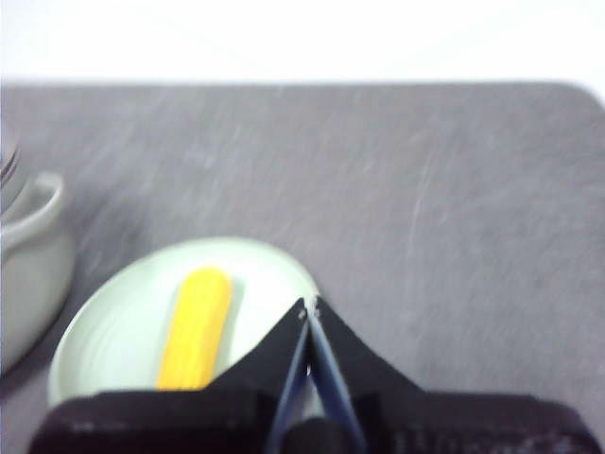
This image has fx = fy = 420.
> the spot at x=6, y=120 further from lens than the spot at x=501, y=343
yes
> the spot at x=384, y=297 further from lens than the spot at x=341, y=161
no
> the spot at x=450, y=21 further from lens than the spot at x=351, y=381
yes
